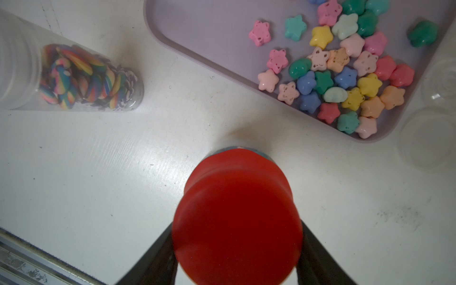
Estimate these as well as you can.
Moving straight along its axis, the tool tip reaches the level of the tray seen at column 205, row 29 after 0.157 meters.
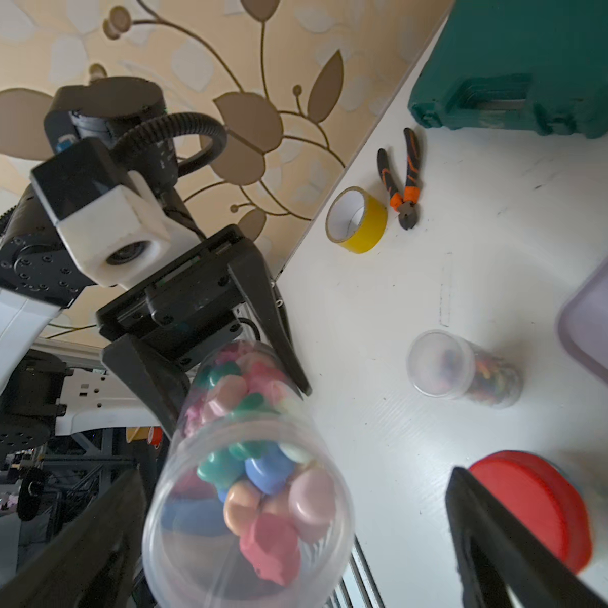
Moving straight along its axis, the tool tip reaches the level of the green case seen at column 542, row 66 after 0.344 meters.
